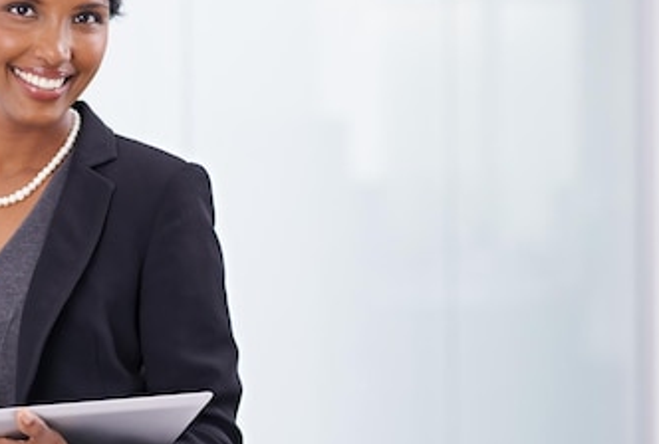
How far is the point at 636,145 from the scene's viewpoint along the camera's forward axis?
491 centimetres

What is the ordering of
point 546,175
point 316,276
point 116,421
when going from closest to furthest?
point 116,421, point 316,276, point 546,175

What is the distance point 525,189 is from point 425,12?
0.62 meters

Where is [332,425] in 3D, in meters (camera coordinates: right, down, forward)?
(0.01, 0.47, 3.87)

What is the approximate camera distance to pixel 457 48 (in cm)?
423

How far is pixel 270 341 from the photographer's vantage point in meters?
3.70

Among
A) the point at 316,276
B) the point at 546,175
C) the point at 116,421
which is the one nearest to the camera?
the point at 116,421

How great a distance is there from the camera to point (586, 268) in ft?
15.5

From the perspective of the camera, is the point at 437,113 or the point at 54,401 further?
the point at 437,113

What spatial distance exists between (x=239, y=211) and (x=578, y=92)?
142cm

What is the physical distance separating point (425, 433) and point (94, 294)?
2.42 metres

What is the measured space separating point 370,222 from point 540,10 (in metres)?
0.93

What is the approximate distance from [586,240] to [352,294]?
1.06 meters

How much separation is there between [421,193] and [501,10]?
590 mm

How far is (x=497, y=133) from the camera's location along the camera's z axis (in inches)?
172

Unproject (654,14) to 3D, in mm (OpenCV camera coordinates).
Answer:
(946, -605, 4883)

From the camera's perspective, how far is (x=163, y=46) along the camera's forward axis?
3424 millimetres

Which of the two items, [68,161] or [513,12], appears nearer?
[68,161]

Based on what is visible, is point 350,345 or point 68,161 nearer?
point 68,161

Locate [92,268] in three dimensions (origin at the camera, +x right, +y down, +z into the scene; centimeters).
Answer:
(-26, 5, 186)

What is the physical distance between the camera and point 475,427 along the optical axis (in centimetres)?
433

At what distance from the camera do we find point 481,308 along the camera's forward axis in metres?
4.35

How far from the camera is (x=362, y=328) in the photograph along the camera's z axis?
3945mm
